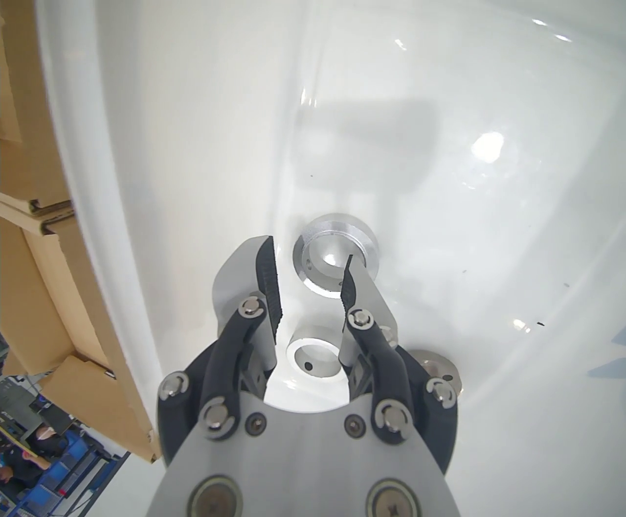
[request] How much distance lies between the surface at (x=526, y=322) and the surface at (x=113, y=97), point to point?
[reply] Just about 28.8 centimeters.
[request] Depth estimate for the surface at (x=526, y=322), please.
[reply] 13.3 centimeters from the camera.
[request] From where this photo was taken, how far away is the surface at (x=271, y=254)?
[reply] 11.6 centimeters, roughly.
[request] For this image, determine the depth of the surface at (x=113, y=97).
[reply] Around 13.6 centimeters.
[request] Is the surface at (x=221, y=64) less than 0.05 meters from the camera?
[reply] No
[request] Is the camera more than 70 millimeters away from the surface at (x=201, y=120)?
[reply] Yes
